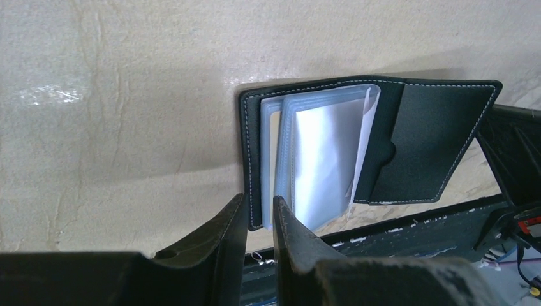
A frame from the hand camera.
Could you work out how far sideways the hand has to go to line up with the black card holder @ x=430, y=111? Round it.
right by 11 centimetres
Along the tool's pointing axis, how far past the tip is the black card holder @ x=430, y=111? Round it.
5 centimetres
